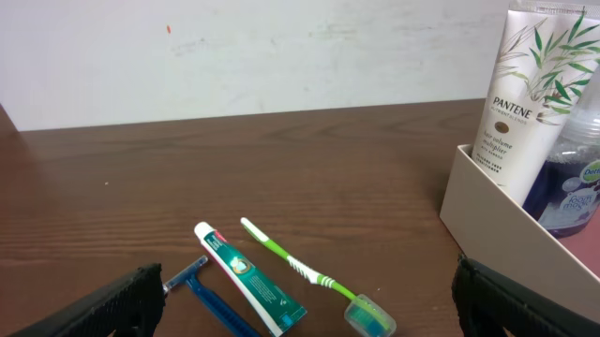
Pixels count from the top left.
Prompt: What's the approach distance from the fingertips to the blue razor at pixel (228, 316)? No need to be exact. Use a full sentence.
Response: In the gripper's forward direction, the gap from the tips to the blue razor at pixel (228, 316) measures 10 centimeters.

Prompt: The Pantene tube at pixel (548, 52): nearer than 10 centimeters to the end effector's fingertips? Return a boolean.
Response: false

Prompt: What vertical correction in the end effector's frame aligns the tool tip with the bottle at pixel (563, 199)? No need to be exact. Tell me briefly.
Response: It's 7 centimeters down in the gripper's frame.

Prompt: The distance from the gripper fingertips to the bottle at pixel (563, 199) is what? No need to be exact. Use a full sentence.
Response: The straight-line distance between the gripper tips and the bottle at pixel (563, 199) is 29 centimeters.

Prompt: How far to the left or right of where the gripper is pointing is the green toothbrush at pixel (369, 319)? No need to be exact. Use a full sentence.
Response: For the fingers to line up with the green toothbrush at pixel (369, 319), the hand should shift 5 centimeters to the right.

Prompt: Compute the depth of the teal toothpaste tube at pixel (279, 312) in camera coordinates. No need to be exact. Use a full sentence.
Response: The teal toothpaste tube at pixel (279, 312) sits 25 centimeters from the camera.

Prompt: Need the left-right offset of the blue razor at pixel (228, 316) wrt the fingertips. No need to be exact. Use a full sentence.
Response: The lateral shift required before the jaws line up with the blue razor at pixel (228, 316) is 6 centimeters to the left.

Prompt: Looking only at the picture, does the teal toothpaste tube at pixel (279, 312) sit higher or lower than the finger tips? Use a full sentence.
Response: The teal toothpaste tube at pixel (279, 312) is lower in the picture.

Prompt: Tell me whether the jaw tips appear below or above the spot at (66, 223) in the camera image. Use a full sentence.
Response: In the camera image, the jaw tips are below the spot at (66, 223).

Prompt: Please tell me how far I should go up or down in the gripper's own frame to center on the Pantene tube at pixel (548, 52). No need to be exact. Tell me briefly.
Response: You'd move 5 centimeters up.

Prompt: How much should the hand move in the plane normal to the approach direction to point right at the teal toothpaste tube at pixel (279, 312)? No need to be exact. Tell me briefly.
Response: Move 2 centimeters to the left and 14 centimeters down.

